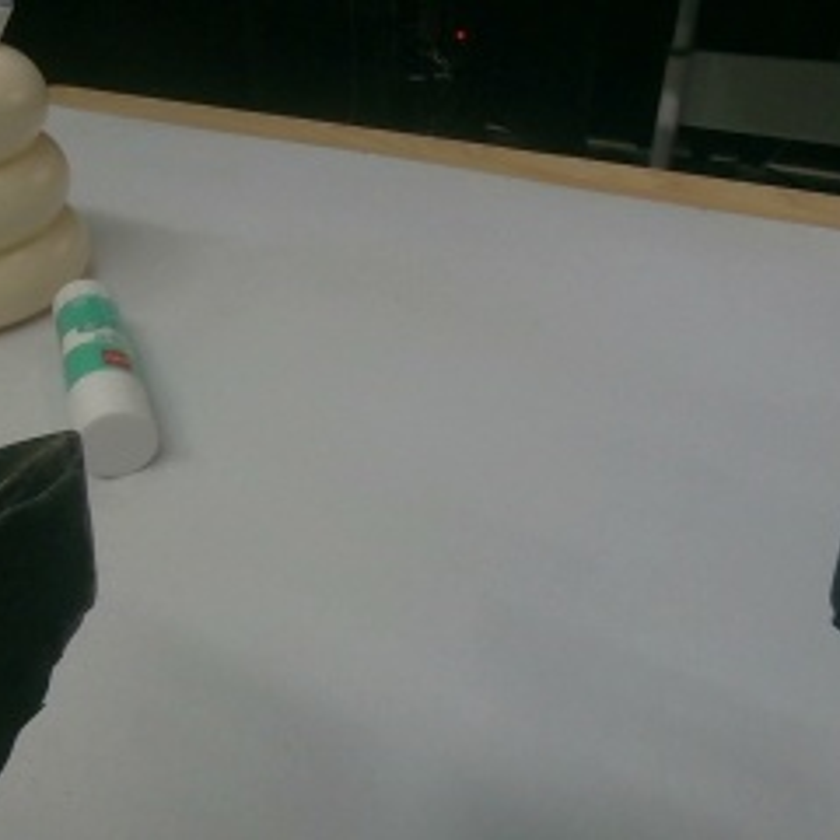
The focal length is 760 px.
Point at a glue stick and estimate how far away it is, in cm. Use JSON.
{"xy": [110, 404], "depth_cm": 23.7}
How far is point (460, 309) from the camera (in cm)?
31.9
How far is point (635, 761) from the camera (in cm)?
16.8
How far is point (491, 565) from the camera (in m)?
0.21
